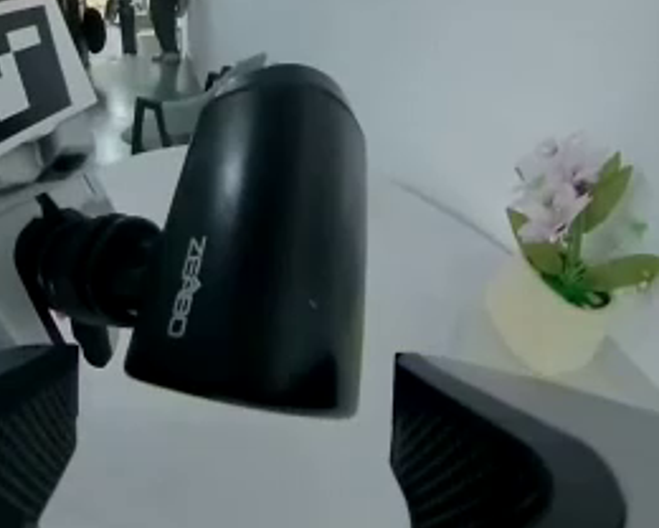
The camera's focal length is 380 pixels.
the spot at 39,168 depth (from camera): 14.6 centimeters.
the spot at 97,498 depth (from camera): 22.1 centimeters.
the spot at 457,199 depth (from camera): 59.8 centimeters.
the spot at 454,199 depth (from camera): 60.3 centimeters.
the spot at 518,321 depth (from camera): 38.6 centimeters.
